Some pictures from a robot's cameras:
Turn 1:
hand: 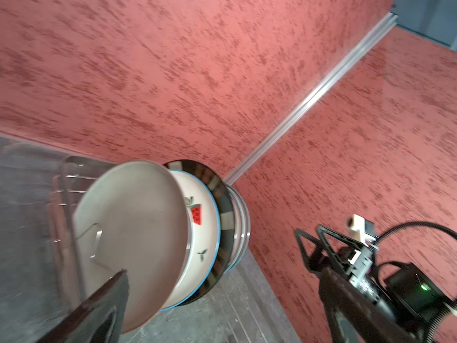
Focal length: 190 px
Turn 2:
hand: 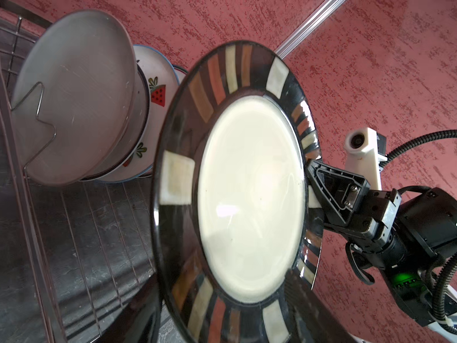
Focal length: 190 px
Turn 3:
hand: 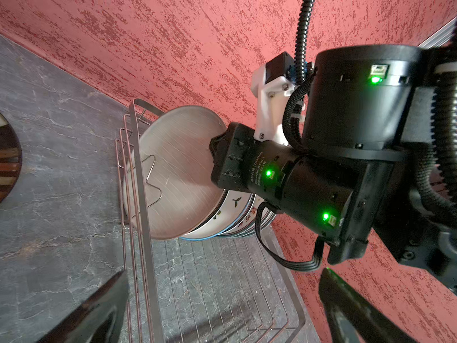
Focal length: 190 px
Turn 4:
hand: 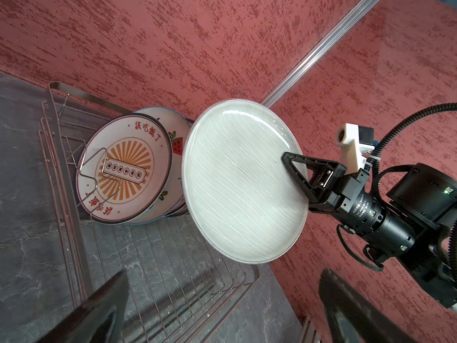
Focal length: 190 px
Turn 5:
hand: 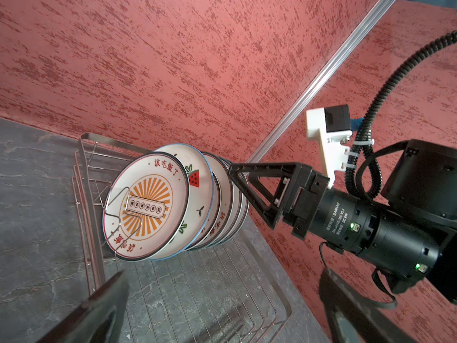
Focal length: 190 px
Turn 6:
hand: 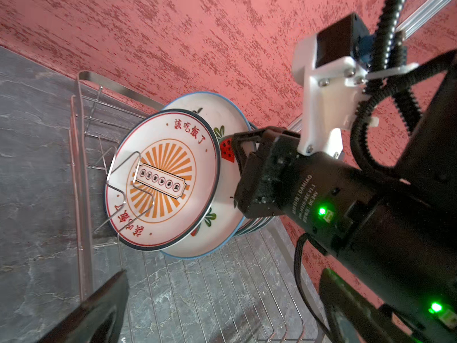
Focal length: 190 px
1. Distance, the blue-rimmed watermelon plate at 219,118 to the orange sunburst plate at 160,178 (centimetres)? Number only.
11
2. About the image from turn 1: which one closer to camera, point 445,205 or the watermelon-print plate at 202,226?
watermelon-print plate at 202,226
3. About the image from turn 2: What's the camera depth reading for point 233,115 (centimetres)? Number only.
13
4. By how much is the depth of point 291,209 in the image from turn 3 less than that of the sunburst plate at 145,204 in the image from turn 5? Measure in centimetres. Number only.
20
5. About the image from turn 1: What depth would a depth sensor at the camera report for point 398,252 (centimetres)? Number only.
61
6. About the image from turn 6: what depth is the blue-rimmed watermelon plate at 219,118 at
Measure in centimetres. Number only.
27
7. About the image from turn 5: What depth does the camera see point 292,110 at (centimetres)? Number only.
86
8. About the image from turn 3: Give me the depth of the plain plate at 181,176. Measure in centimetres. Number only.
30
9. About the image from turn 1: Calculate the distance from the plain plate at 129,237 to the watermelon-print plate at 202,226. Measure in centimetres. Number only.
11
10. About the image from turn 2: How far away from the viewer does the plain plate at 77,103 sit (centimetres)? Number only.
23
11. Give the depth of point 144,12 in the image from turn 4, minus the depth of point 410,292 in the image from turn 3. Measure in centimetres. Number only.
-15
